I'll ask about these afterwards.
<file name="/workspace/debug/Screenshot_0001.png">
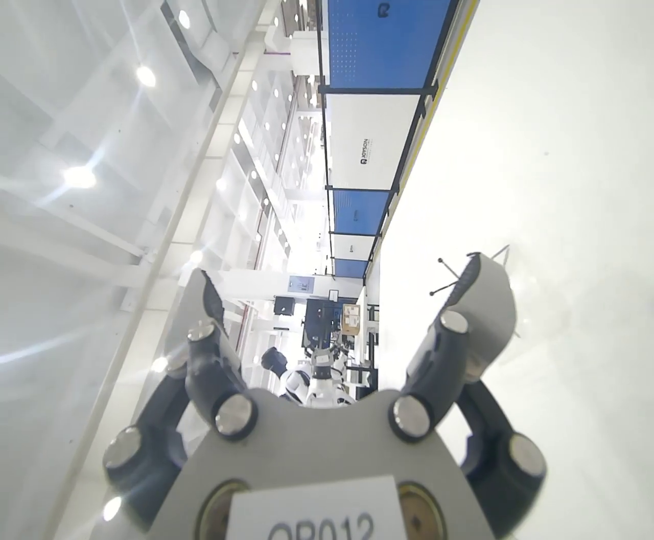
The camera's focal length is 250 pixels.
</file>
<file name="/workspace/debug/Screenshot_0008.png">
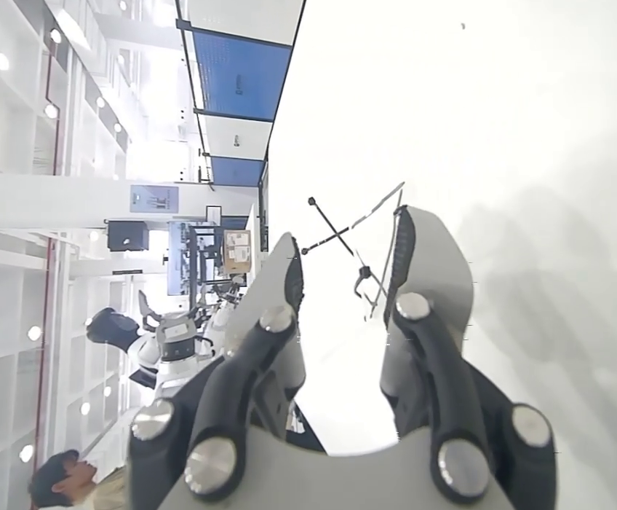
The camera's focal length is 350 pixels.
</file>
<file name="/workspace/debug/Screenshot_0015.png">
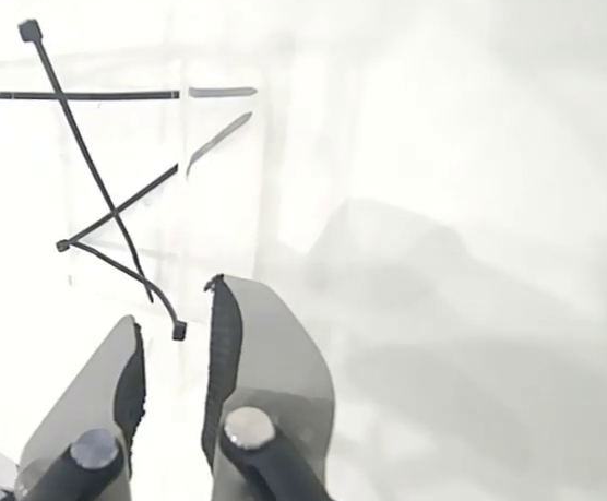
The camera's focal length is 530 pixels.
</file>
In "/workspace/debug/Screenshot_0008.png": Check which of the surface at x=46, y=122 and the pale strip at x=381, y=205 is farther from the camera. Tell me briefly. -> The surface at x=46, y=122, by depth.
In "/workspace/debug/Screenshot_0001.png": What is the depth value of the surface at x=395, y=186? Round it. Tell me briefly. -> It's roughly 3.4 m from the lens.
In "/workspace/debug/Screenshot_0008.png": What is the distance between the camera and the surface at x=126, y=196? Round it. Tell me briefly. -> About 5.7 m.
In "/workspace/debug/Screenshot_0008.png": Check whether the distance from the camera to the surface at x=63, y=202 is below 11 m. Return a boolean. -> true
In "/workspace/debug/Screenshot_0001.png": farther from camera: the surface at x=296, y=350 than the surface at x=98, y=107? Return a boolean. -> true
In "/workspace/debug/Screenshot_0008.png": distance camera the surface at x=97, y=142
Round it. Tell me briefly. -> 6.0 m or so.
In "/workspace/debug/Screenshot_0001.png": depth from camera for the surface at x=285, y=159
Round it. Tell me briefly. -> I'd say 6.6 m.
